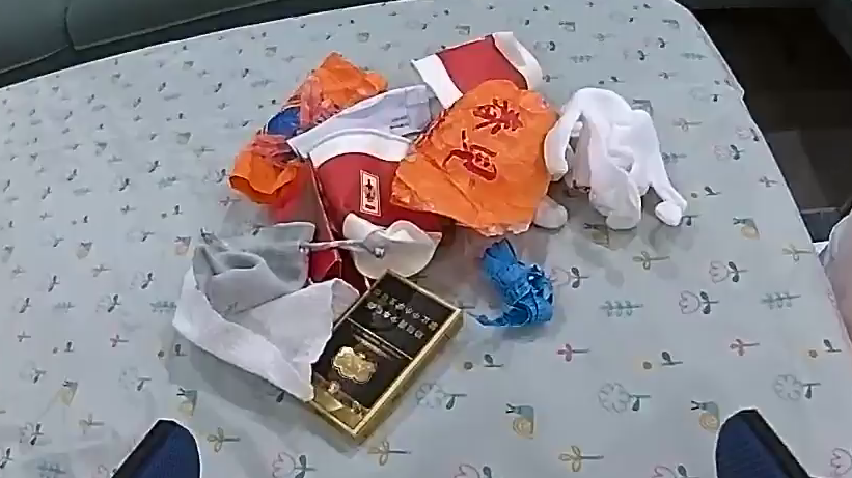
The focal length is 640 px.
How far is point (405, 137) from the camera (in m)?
0.456
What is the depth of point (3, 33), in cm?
100.5
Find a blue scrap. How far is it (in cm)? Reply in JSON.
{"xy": [516, 286], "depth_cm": 35.2}
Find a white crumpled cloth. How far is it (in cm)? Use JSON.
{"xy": [616, 151], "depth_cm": 38.4}
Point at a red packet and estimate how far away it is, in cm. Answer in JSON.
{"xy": [352, 188], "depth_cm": 37.6}
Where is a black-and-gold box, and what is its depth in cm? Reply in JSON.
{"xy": [383, 354], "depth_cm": 33.9}
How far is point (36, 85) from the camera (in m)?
0.657
